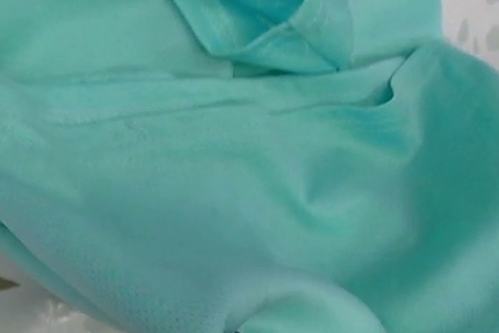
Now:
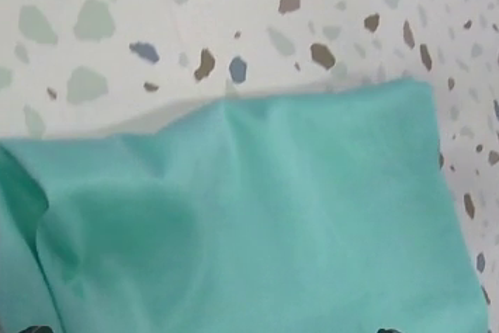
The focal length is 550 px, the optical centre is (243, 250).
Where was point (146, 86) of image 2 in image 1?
out of view
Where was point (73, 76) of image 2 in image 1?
out of view
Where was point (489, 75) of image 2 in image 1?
out of view
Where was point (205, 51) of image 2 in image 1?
out of view
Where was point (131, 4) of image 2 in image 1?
out of view
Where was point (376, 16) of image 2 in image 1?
out of view
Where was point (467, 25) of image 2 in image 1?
out of view
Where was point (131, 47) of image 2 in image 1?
out of view
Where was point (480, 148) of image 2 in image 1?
out of view
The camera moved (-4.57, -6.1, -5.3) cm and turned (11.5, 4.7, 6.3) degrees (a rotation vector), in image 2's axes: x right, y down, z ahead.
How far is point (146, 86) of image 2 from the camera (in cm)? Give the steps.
Same point in image 1: out of view, so can't triangulate
Depth by eye ≈ 27.0 cm
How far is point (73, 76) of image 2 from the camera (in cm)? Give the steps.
Same point in image 1: out of view, so can't triangulate
Depth by eye ≈ 24.8 cm
